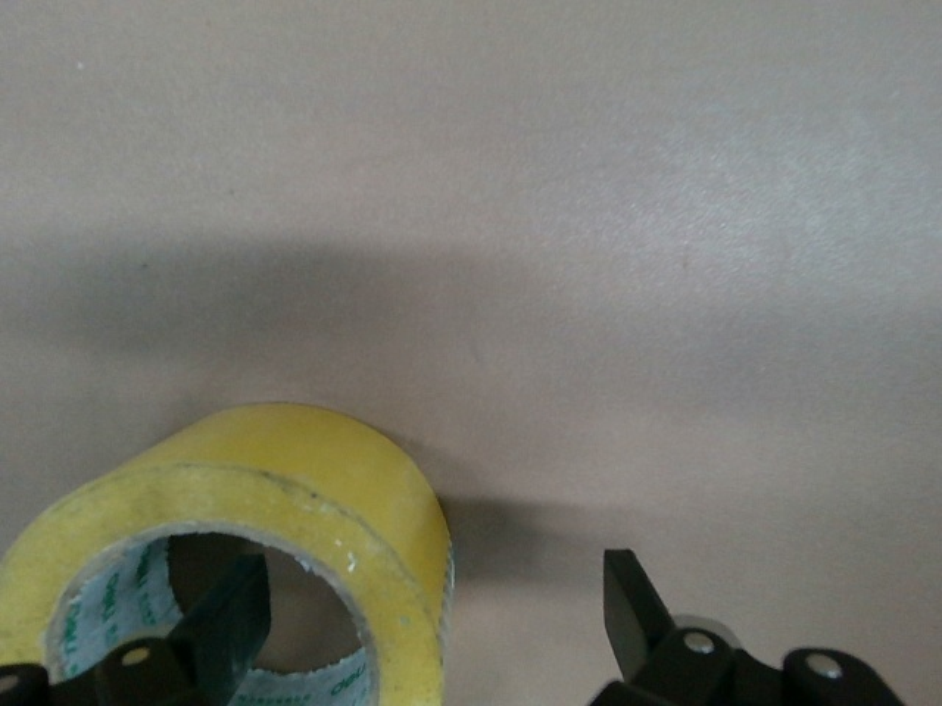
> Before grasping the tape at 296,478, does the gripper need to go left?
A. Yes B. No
A.
